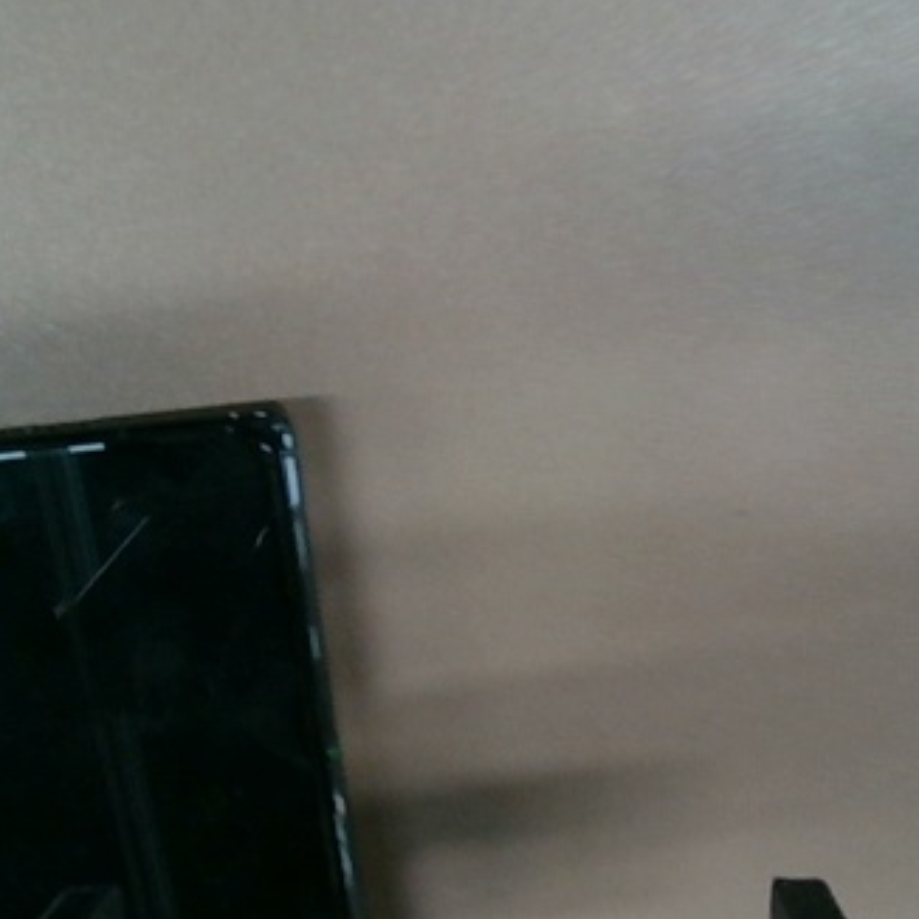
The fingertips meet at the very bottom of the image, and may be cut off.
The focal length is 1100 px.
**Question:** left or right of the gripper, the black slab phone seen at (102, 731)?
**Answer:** left

